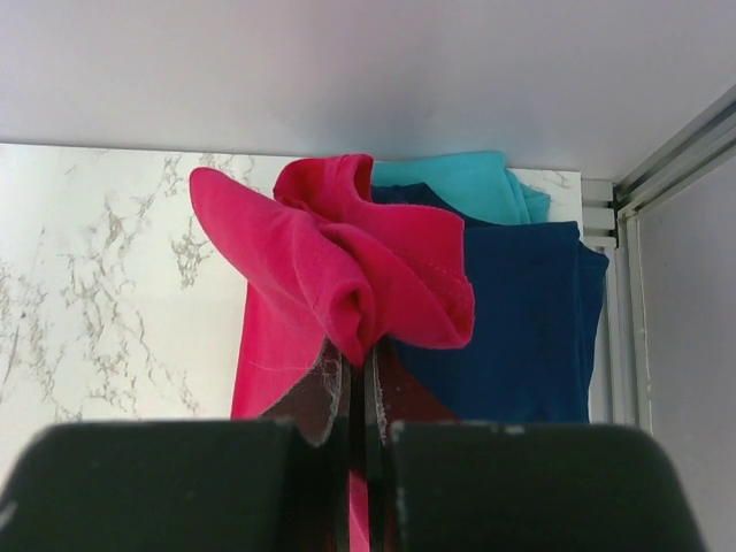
Say which is nearer to the lens: pixel (457,139) or the crimson tee at (334,270). Format: JSON
Answer: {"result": "crimson tee at (334,270)"}
Could you check which is nearer to the camera, pixel (731,255) or pixel (52,275)? Format: JSON
Answer: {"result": "pixel (731,255)"}
For my depth test, please say which of pixel (102,135) and the navy tee at (518,322) is the farther object. Format: JSON
Answer: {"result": "pixel (102,135)"}
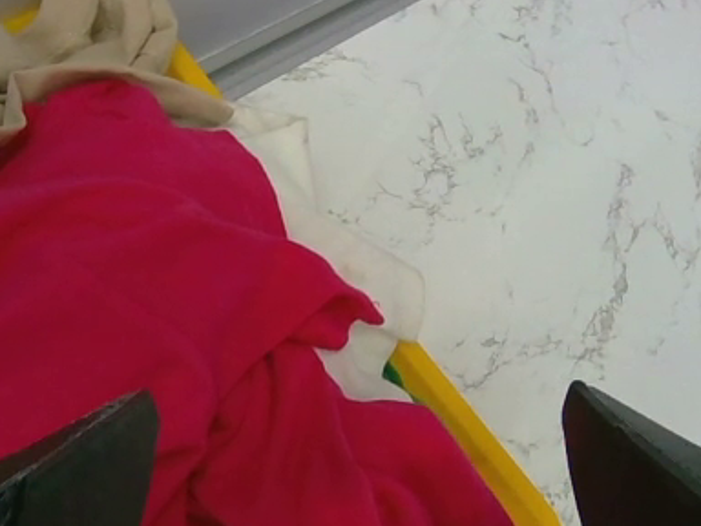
Say which is nearer to the lens: pixel (422,128) or the red shirt at (99,355). Format: JSON
Answer: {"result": "red shirt at (99,355)"}
Could you check which is nearer to the camera, pixel (658,231) or the cream shirt at (44,53)? Format: JSON
Answer: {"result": "cream shirt at (44,53)"}
For my depth test, please say which of pixel (298,75) and pixel (292,139) is the farther object. Format: JSON
Answer: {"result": "pixel (298,75)"}
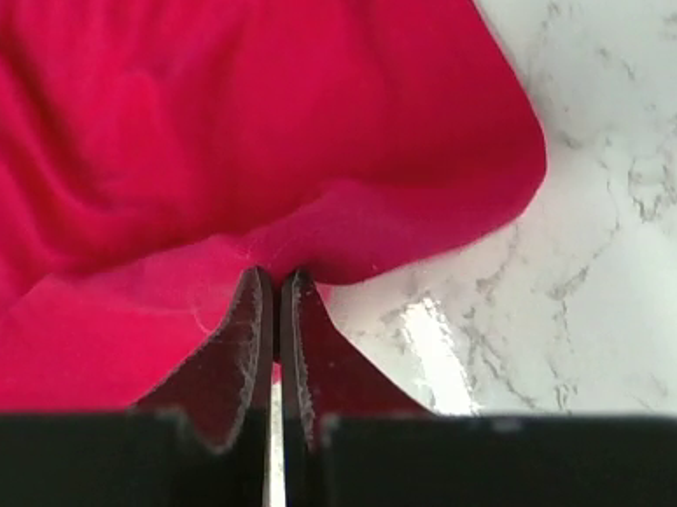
Say which is nearer to the lens: pixel (27,88) or the red t-shirt at (170,67). Format: JSON
Answer: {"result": "red t-shirt at (170,67)"}
Could you check which is nearer to the camera, pixel (469,203) or pixel (7,13)? Format: JSON
Answer: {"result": "pixel (469,203)"}
For my depth test, please say which of pixel (560,179) and pixel (504,432) is the farther object. Format: JSON
Answer: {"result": "pixel (560,179)"}
